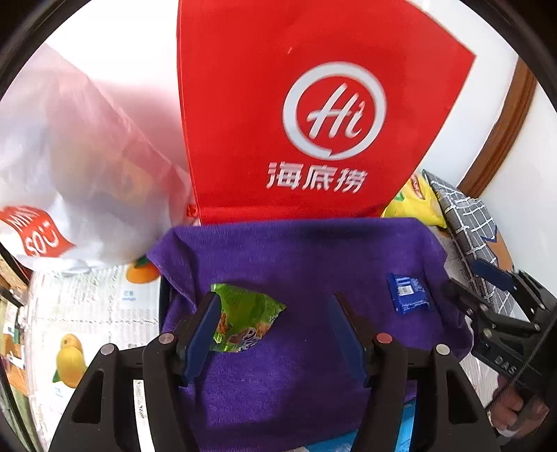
the red bag at x=289, y=104 distance from lens:
5 inches
camera depth of the point at x=445, y=149:
13 inches
the point at x=198, y=287 depth:
8 inches
the purple cloth at x=296, y=261 depth:
9 inches
the point at x=186, y=92 distance from lens:
4 inches
the point at x=448, y=180 → the point at x=445, y=149 length:
5 inches
distance camera to the point at x=209, y=274:
8 inches
camera range to the point at x=448, y=180:
16 inches
